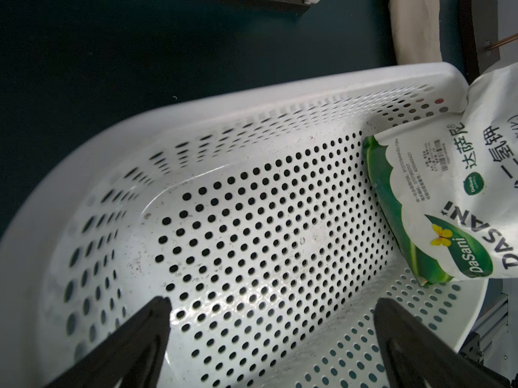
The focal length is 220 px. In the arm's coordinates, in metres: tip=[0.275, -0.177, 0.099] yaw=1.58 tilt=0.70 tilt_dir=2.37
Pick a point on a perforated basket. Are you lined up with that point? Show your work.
Perforated basket: pixel (214, 206)
Where the gripper would land, going straight down: (216, 258)
Error right in the picture ≈ -0.002 m
Error up in the picture ≈ 0.038 m
Picture right, in the arm's axes = (cos(yaw), sin(yaw)) = (cos(1.58), sin(1.58)) = (-0.009, 1.000)
Picture up, in the arm's axes = (-sin(yaw), cos(yaw)) = (-1.000, -0.009)
Move = error right · picture right + error up · picture up = -0.002 · (-0.009, 1.000) + 0.038 · (-1.000, -0.009) = (-0.038, -0.002) m
Goal = tip + move = (0.275, -0.177) + (-0.038, -0.002) = (0.237, -0.179) m
Length of the move = √((-0.038)² + (-0.002)²) = 0.038 m
Lined up (within 0.02 m)? 0.038 ≥ 0.02, so no
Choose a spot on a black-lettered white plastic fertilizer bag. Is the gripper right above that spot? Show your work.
Black-lettered white plastic fertilizer bag: pixel (478, 177)
Where the gripper would land, going straight down: (216, 258)
Error right in the picture ≈ 0.197 m
Error up in the picture ≈ 0.060 m
Picture right, in the arm's axes = (cos(yaw), sin(yaw)) = (cos(1.58), sin(1.58)) = (-0.009, 1.000)
Picture up, in the arm's axes = (-sin(yaw), cos(yaw)) = (-1.000, -0.009)
Move = error right · picture right + error up · picture up = 0.197 · (-0.009, 1.000) + 0.060 · (-1.000, -0.009) = (-0.062, 0.196) m
Goal = tip + move = (0.275, -0.177) + (-0.062, 0.196) = (0.213, 0.019) m
Length of the move = √((-0.062)² + 0.196²) = 0.206 m
Lined up (within 0.02 m)? 0.206 ≥ 0.02, so no
